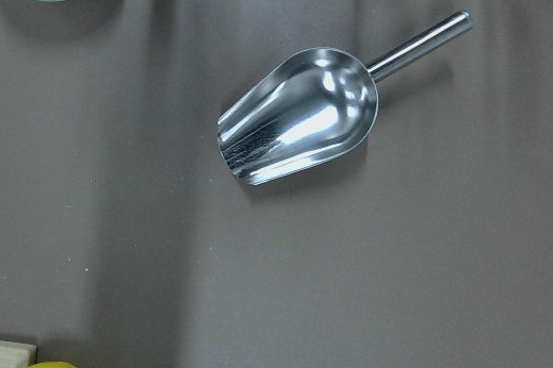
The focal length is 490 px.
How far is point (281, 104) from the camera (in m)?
0.441
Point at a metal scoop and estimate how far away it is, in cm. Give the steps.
Pixel: (309, 113)
Endpoints: (327, 48), (368, 131)
Size in the image = sqrt((368 - 327)^2 + (131 - 48)^2) = 93 px
Physical size: about 8.0 cm
Distance = focal length * physical size / size in the image = 490 * 8.0 / 93 = 42.2 cm
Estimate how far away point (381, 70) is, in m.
0.420
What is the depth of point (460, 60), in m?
0.461
